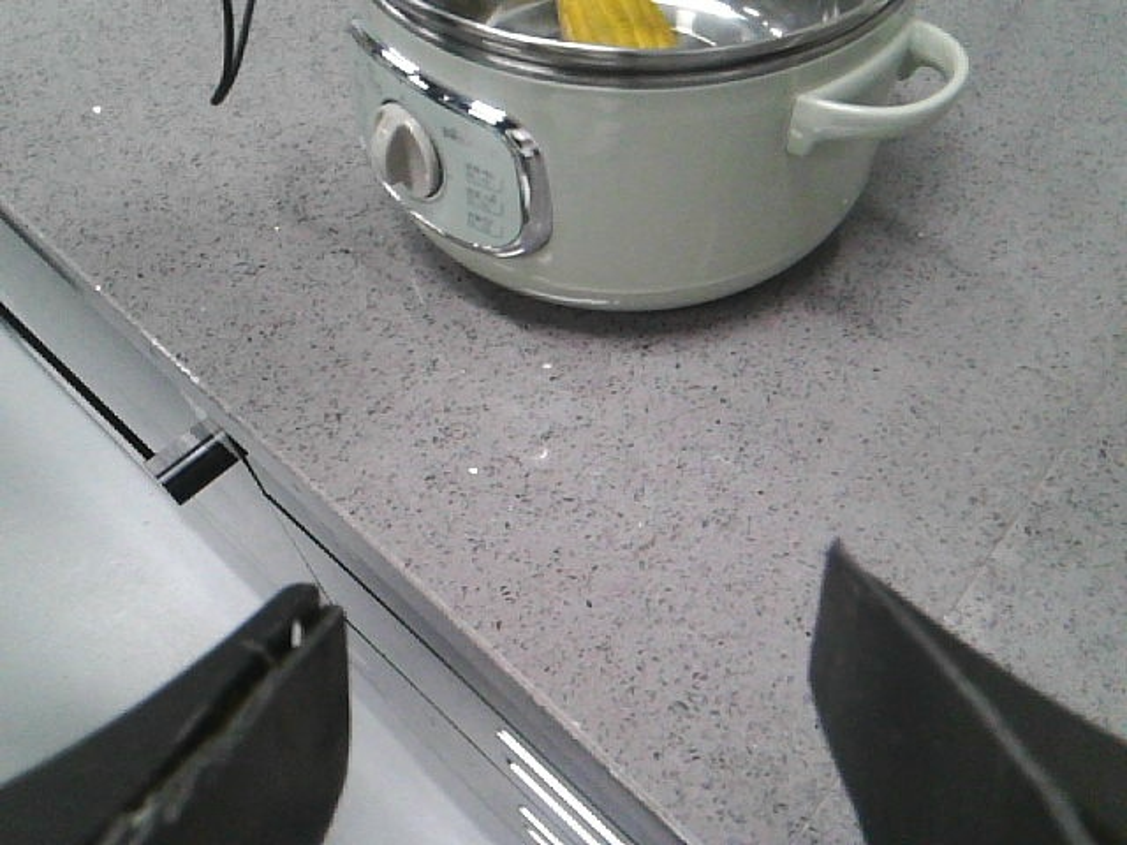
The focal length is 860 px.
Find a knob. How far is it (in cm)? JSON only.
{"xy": [405, 157], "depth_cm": 34.6}
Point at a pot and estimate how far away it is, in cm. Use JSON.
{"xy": [592, 176], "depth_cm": 32.1}
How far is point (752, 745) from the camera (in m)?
0.297
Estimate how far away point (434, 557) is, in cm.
33.9
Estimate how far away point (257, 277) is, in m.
0.428
